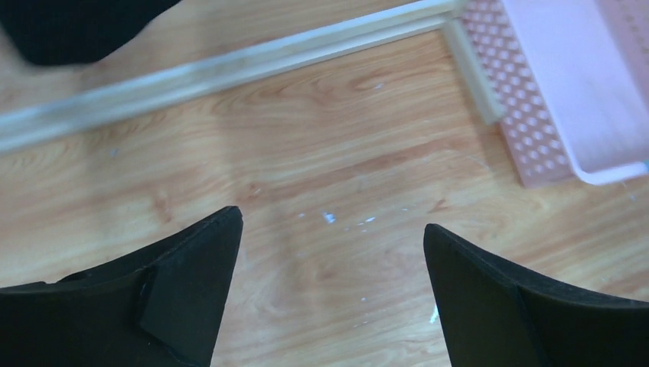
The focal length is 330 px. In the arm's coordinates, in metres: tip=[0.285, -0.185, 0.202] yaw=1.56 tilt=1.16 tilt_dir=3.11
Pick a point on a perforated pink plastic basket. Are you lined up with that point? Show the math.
Perforated pink plastic basket: at (562, 49)
Going straight down, the gripper lands at: (322, 257)
Error right in the picture ≈ 0.284 m
Error up in the picture ≈ 0.253 m
Picture right, in the arm's axes = (cos(yaw), sin(yaw)) = (cos(1.56), sin(1.56)) = (0.011, 1.000)
Picture up, in the arm's axes = (-sin(yaw), cos(yaw)) = (-1.000, 0.011)
Move = error right × picture right + error up × picture up = 0.284 × (0.011, 1.000) + 0.253 × (-1.000, 0.011) = (-0.250, 0.287) m
New position = tip + move = (0.285, -0.185) + (-0.250, 0.287) = (0.035, 0.102) m
Length of the move = √((-0.250)² + 0.287²) = 0.381 m
Lined up (within 0.02 m)? 0.381 ≥ 0.02, so no
